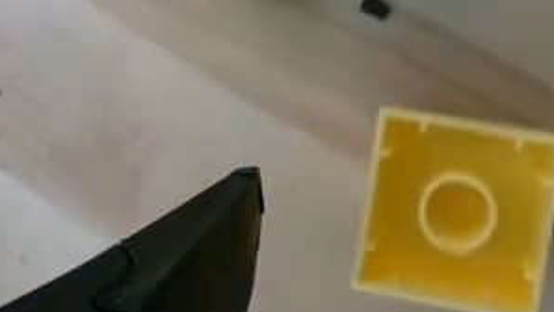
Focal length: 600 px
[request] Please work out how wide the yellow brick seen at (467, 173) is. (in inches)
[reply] 1.1 in
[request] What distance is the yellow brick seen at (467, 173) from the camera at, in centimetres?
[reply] 9.8 cm
